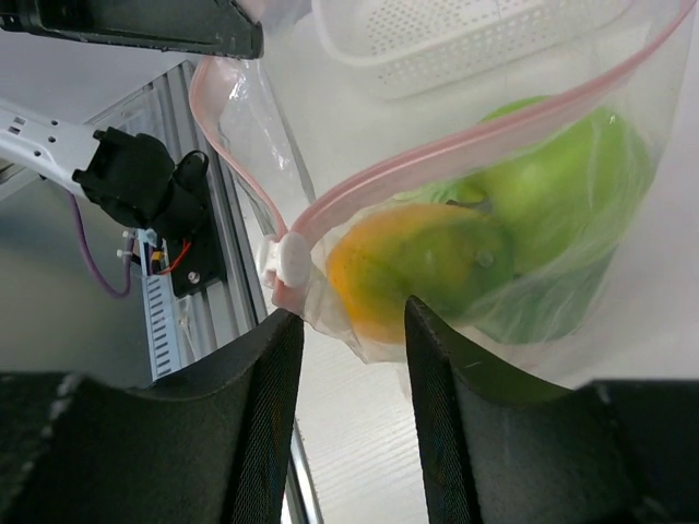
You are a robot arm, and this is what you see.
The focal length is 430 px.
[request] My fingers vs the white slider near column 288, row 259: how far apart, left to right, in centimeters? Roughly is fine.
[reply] 2 centimeters left
